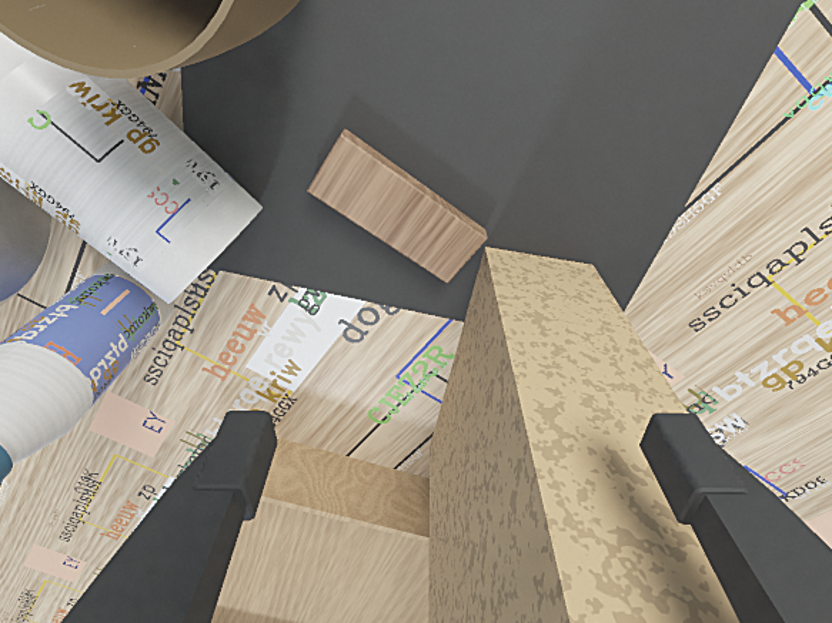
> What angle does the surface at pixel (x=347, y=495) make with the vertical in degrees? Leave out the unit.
0
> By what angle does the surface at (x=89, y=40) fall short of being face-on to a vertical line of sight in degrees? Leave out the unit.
87
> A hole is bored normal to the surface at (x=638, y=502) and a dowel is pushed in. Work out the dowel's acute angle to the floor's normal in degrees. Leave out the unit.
90
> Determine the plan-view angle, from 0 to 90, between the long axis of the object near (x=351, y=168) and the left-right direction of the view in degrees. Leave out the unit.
36
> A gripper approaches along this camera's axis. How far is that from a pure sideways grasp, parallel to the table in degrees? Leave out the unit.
57
